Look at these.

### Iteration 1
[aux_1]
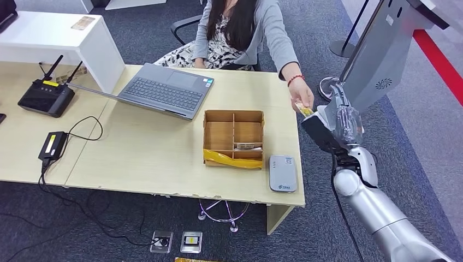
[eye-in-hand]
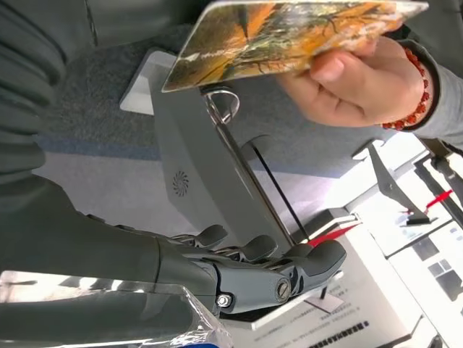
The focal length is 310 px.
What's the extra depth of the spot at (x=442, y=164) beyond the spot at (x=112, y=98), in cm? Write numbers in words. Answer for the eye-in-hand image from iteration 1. twenty-four centimetres
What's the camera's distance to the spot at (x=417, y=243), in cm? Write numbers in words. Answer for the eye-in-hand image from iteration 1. four hundred sixty-one centimetres

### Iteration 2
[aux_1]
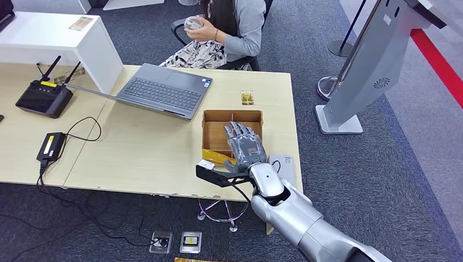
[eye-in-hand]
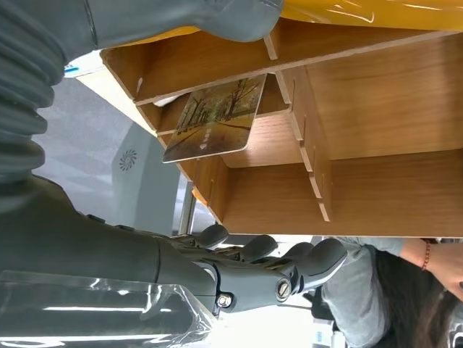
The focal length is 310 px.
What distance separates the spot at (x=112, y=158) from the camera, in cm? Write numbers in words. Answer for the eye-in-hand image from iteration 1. one hundred sixty-seven centimetres
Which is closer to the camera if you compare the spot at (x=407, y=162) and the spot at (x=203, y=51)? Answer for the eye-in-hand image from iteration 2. the spot at (x=203, y=51)

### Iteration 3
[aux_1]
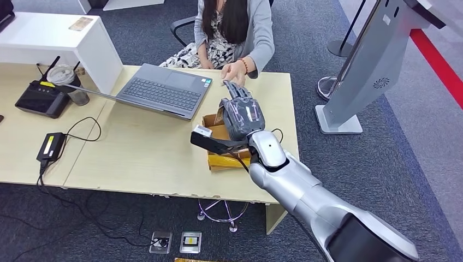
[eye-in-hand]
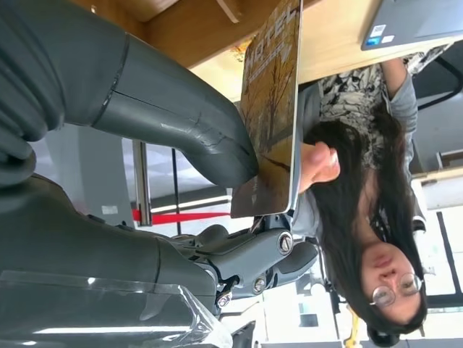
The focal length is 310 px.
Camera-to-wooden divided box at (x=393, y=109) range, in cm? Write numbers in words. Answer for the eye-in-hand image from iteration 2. nineteen centimetres
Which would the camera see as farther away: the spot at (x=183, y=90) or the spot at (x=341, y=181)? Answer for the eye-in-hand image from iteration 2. the spot at (x=341, y=181)
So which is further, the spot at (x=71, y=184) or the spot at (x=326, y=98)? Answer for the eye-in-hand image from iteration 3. the spot at (x=71, y=184)
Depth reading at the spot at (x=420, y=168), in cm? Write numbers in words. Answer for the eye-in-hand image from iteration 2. twenty-one centimetres
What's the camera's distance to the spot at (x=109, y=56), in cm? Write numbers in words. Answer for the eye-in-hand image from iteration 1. one hundred eighteen centimetres
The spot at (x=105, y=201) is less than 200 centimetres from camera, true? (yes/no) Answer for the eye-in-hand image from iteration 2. no
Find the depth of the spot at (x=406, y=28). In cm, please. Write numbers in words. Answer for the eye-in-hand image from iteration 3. forty-two centimetres
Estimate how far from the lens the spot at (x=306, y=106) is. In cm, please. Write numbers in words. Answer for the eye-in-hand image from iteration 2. nineteen centimetres
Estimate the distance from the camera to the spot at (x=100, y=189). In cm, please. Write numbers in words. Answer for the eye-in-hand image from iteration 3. one hundred ten centimetres
